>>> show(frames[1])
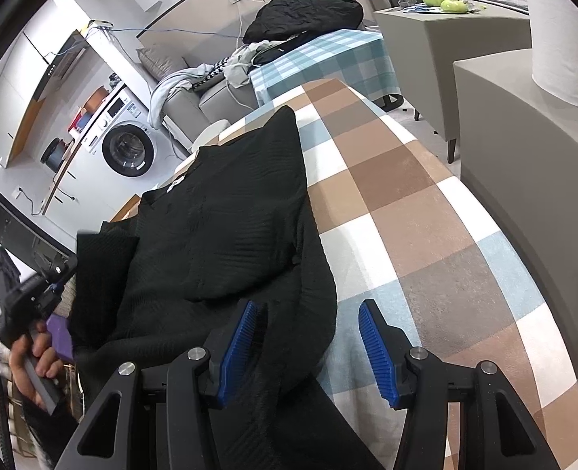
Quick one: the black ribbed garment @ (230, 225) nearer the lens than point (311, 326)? Nope
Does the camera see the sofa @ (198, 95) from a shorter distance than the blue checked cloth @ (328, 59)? Nope
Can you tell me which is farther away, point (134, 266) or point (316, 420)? point (134, 266)
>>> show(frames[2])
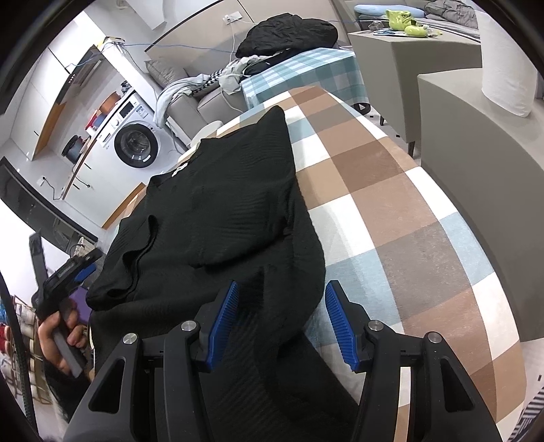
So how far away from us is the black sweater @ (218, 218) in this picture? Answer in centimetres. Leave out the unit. 25.2
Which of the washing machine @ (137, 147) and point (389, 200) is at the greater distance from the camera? washing machine @ (137, 147)
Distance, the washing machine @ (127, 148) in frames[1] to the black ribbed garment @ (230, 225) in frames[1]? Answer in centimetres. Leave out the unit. 205.0
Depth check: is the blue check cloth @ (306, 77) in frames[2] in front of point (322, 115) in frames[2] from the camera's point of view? Nope
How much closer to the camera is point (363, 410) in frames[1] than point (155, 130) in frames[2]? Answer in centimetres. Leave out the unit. 135.8
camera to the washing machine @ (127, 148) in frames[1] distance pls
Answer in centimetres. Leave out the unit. 167.6
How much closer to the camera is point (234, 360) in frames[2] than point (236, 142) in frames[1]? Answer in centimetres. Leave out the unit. 26.1
